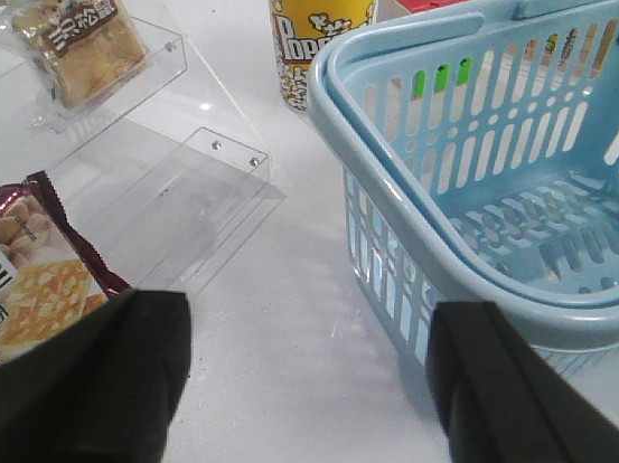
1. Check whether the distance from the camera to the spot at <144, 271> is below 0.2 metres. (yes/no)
No.
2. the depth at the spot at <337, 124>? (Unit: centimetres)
28.4 centimetres.
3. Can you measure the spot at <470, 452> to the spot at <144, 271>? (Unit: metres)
0.399 metres.
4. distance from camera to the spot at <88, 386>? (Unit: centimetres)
8.6 centimetres.
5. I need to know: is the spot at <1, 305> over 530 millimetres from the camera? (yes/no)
No.
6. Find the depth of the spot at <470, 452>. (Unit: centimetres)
8.6 centimetres.
